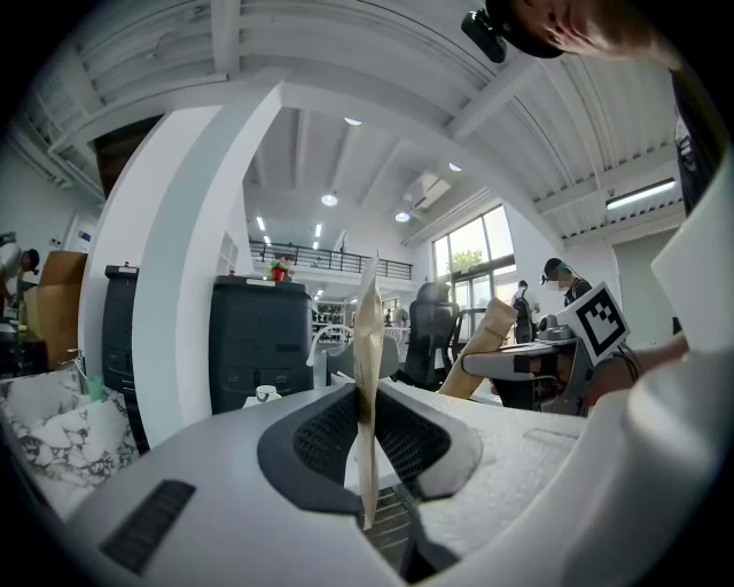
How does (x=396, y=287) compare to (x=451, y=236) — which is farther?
(x=396, y=287)

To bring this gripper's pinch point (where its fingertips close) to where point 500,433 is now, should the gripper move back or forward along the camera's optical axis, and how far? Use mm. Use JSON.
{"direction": "back", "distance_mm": 65}

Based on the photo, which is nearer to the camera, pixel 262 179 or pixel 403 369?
pixel 403 369

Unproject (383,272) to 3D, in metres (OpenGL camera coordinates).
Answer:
(0.717, 0.905, -7.125)

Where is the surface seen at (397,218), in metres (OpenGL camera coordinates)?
(1.199, 2.930, -6.327)

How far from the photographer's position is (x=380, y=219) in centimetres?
688.3

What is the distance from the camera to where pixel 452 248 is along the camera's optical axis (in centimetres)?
604.4

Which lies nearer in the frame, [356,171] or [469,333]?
[469,333]

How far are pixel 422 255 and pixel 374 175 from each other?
3692 mm

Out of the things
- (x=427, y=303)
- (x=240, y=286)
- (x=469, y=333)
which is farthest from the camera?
(x=469, y=333)

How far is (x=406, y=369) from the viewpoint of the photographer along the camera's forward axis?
128.7cm

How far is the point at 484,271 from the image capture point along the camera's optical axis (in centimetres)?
477.8

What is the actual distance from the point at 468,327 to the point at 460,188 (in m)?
5.247

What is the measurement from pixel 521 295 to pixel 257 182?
8.138 metres

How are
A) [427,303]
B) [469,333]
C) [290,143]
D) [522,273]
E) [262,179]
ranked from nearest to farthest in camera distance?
[427,303], [469,333], [522,273], [290,143], [262,179]

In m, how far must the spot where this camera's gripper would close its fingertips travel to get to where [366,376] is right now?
0.021

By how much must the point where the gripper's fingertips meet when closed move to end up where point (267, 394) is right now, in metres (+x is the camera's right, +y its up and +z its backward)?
(-0.367, -0.316, -0.420)

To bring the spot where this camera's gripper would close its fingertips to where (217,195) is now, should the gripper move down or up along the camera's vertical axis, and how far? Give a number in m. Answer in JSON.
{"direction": "up", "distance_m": 0.456}

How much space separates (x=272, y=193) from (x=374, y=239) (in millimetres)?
4273

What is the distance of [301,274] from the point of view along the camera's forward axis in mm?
5986

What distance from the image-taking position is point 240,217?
8.147ft

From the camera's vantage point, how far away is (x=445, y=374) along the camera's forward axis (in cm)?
122.9

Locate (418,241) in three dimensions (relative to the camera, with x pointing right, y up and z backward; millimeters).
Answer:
(2239, 2290, -7170)

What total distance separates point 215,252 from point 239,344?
0.431 meters

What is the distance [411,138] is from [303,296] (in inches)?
61.28

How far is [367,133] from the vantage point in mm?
3658

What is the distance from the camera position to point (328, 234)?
21.275 feet
